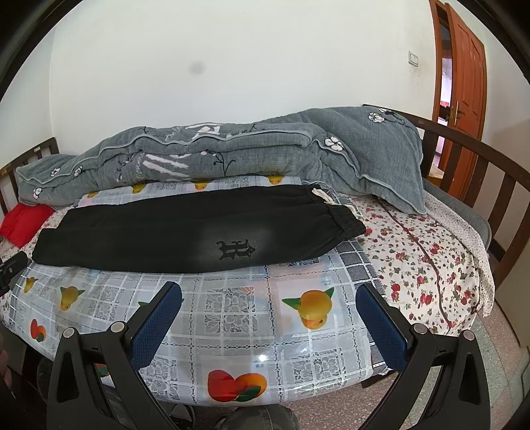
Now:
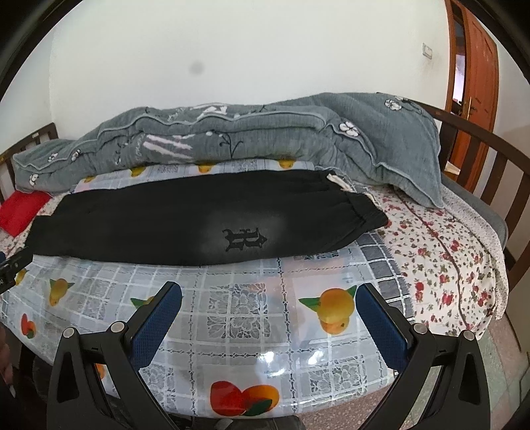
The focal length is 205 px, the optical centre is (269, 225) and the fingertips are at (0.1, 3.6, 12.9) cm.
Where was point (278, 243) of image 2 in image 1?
[265, 252]
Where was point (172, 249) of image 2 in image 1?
[173, 259]
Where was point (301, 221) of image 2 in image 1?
[285, 232]
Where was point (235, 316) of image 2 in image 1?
[228, 314]
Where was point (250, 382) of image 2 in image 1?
[241, 370]
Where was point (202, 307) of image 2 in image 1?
[200, 307]
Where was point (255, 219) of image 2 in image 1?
[245, 231]
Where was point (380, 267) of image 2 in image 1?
[357, 271]
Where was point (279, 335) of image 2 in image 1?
[265, 329]
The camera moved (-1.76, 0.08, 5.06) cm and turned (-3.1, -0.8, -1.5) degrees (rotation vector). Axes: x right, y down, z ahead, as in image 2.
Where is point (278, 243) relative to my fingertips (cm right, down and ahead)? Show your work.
Match in image 1: (265, 252)
Lens distortion: small
Without the rotation = (265, 252) rotated by (3.1, 0.8, 1.5) degrees = (267, 241)
Disparity in x = 267 - 278 = -11 px
Pixels from centre = 267 - 269 = -2 px
Depth = (focal length * move right - pixels from centre * move ahead) / disparity = (205 * (-1.76) - (-2) * 5.06) / (-11) = (-360.8 - (-10.12)) / (-11) = -350.68 / (-11) = 31.9 cm
Right of the camera = (x - centre x) * depth / focal length = (278 - 269) * 31.9 / 205 = 1.4 cm
Down from the camera = (y - centre y) * depth / focal length = (243 - 225) * 31.9 / 205 = 2.8 cm
From the fingertips = (right, down, depth) - fingertips = (1.4, 2.8, 31.9) - (0.1, 3.6, 12.9) = (1.3, -0.8, 19.0) cm
Between the fingers? no
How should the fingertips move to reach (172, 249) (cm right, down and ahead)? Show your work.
Match in image 1: (173, 259)
Lens distortion: small
Without the rotation = (173, 259) rotated by (3.1, 0.8, 1.5) degrees = (176, 245)
Disparity in x = 176 - 172 = 4 px, too small to triangulate
Depth ≈ 31.0 cm
Right of the camera ≈ -16.0 cm
Down from the camera ≈ 4.1 cm
From the fingertips = (right, down, depth) - fingertips = (-16.0, 4.1, 31.0) - (0.1, 3.6, 12.9) = (-16.1, 0.5, 18.1) cm
Between the fingers? no
